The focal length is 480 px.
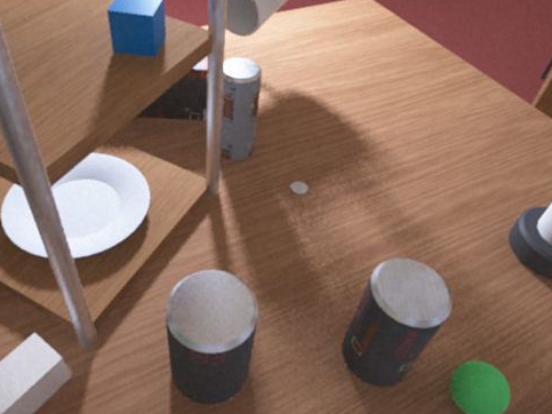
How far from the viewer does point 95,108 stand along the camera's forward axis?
35.7cm

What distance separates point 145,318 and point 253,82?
11.62 inches

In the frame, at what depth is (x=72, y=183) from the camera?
22.41 inches

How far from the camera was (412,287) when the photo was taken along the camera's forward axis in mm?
404

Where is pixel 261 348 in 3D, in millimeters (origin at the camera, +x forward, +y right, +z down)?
(483, -16, 139)

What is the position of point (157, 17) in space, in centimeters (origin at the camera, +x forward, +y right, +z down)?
(40.1, -10.3, -16.3)

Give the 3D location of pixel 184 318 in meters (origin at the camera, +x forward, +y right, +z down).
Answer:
(0.372, -0.072, 0.086)

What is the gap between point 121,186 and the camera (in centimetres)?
57.0

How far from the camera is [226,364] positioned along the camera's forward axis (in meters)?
0.382

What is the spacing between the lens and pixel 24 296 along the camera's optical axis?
47.1 cm

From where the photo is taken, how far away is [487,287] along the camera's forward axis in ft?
1.861

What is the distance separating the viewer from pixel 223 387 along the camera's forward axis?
1.355 feet

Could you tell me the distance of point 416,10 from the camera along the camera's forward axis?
99.92 inches
